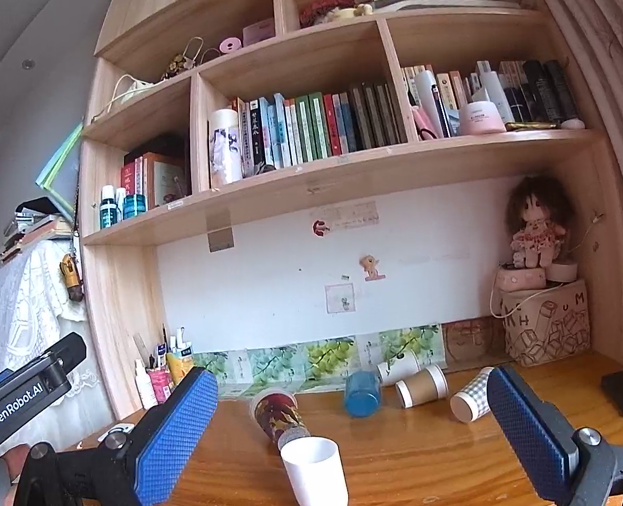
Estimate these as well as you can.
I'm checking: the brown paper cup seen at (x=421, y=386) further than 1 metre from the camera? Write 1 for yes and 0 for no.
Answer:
0
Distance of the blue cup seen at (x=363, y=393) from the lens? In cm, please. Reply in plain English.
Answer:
In this image, the depth of the blue cup seen at (x=363, y=393) is roughly 53 centimetres.
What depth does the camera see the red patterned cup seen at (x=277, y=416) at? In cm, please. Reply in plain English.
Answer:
Looking through the camera, the red patterned cup seen at (x=277, y=416) is about 47 centimetres away.
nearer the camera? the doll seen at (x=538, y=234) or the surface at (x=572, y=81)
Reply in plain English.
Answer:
Depth-wise, of the doll seen at (x=538, y=234) and the surface at (x=572, y=81), the nearer is the surface at (x=572, y=81).
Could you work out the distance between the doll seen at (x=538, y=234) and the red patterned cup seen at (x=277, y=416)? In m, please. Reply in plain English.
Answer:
In the real scene, the doll seen at (x=538, y=234) and the red patterned cup seen at (x=277, y=416) are separated by 0.64 metres, point to point.
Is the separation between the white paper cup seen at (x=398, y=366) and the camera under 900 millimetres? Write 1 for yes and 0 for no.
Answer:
1
